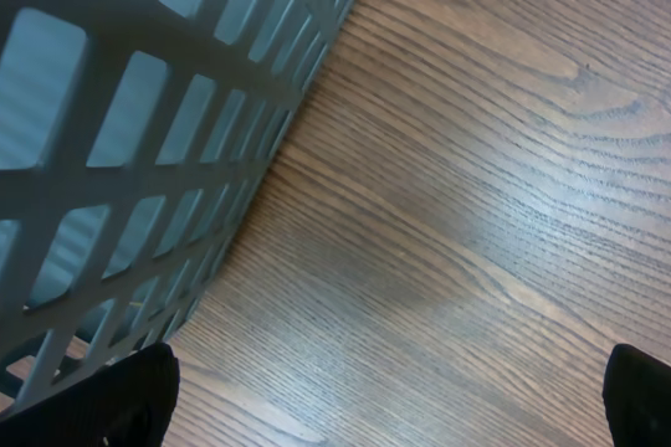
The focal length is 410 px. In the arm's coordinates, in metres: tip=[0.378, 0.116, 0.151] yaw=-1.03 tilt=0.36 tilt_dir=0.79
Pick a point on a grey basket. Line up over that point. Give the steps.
Grey basket: pixel (162, 99)
Going straight down, the gripper lands at: (407, 252)
Offset right in the picture: about -0.058 m
Offset up in the picture: about 0.064 m
Picture right, in the arm's axes = (cos(yaw), sin(yaw)) = (cos(-1.03), sin(-1.03)) = (0.515, -0.857)
Picture up, in the arm's axes = (-sin(yaw), cos(yaw)) = (0.857, 0.515)
Move = offset right * picture right + offset up * picture up = -0.058 * (0.515, -0.857) + 0.064 * (0.857, 0.515) = (0.025, 0.083) m
Goal = tip + move = (0.378, 0.116) + (0.025, 0.083) = (0.403, 0.199) m
Distance to move = sqrt(0.025^2 + 0.083^2) = 0.087 m
Lined up to begin with (within 0.02 m)? 0.087 >= 0.02, so no
